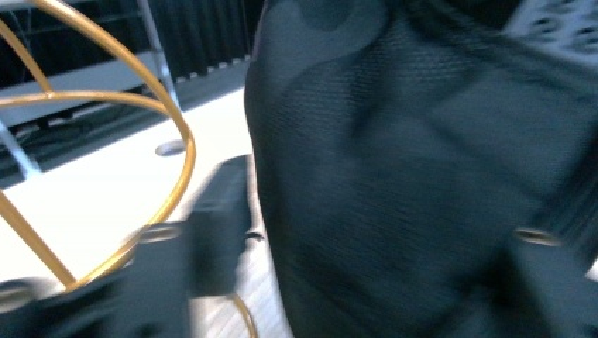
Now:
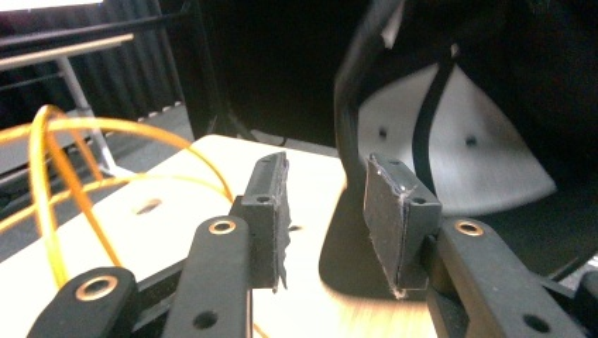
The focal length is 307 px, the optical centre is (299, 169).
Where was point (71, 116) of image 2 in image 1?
[145, 57]
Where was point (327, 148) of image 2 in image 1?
hidden
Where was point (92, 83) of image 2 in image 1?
[169, 27]
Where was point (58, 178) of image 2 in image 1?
[131, 114]
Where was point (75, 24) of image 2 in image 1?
out of view
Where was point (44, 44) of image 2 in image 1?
out of view
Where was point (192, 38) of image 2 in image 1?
out of view
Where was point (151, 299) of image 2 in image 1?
on the gripper
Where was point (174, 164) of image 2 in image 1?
[212, 109]
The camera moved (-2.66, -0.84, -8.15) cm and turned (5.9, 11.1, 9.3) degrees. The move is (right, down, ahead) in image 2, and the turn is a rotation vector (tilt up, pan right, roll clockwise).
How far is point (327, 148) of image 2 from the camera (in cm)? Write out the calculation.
Match in image 1: hidden, so can't triangulate
Estimated depth ≈ 174.3 cm
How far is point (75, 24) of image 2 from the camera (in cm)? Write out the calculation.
Match in image 1: out of view, so can't triangulate
Estimated depth ≈ 180.6 cm
